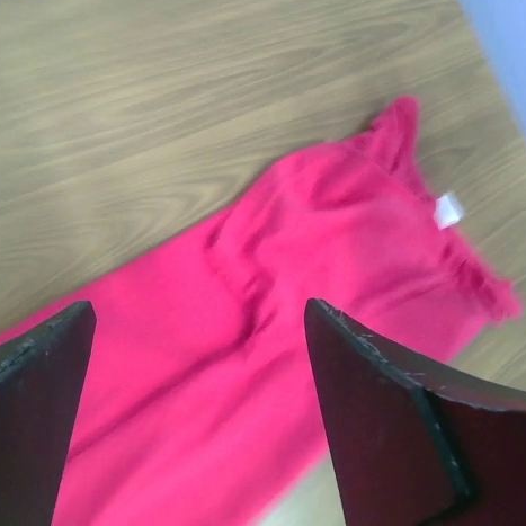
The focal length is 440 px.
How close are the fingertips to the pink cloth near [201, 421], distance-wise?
0.157 m
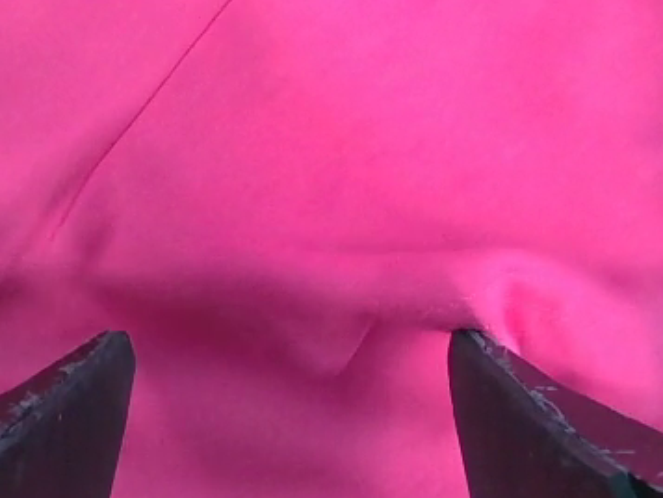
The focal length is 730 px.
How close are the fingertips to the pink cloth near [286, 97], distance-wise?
0.058 m
